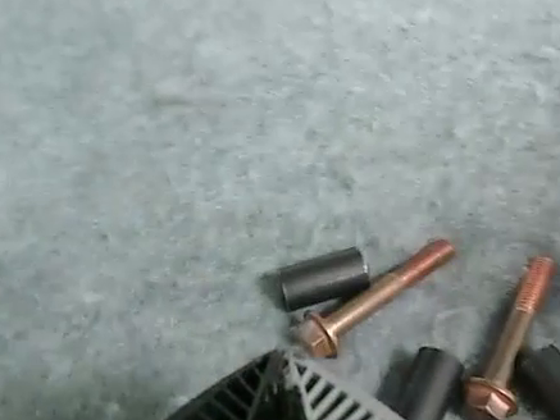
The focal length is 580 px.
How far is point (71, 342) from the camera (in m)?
0.223
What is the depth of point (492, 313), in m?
0.219
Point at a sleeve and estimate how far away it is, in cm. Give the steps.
Location: (324, 279)
Endpoints: (280, 289), (367, 268)
Span in pixels = sqrt((367 - 280)**2 + (289 - 268)**2) = 89 px
Real span ~ 3.4 cm
Depth = focal length * real span / span in pixels = 580 * 3.4 / 89 = 22.2 cm
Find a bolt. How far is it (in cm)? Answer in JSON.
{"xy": [373, 297], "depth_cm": 21.6}
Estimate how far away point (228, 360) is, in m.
0.215
